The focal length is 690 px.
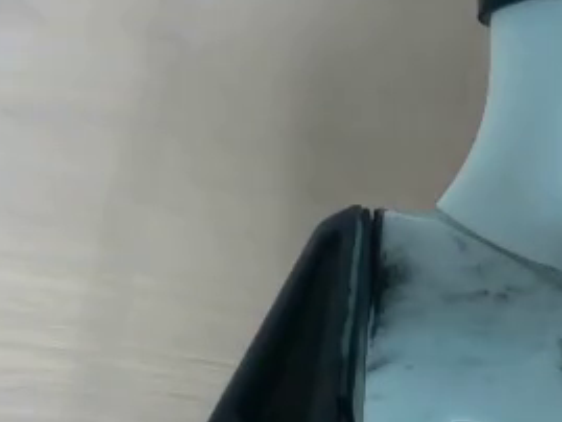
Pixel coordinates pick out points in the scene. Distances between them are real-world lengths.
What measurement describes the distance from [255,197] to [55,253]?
2.79 inches

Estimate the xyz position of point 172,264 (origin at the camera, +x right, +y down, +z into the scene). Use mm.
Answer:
(-35, 19, 246)

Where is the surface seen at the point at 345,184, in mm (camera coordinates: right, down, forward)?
(23, -9, 237)

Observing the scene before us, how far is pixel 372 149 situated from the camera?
23.7cm

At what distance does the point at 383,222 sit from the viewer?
0.127m

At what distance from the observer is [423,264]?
4.86 inches

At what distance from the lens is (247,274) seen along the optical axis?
0.241 meters

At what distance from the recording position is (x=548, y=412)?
0.387 feet

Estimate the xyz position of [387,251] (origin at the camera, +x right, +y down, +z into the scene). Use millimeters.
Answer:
(20, 8, 125)

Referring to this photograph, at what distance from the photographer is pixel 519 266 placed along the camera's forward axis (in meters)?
0.120

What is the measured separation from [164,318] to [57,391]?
1.63 inches

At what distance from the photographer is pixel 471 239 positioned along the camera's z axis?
4.89 inches

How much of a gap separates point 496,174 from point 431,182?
4.47 inches

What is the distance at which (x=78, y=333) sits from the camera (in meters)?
0.250

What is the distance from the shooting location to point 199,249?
0.245m
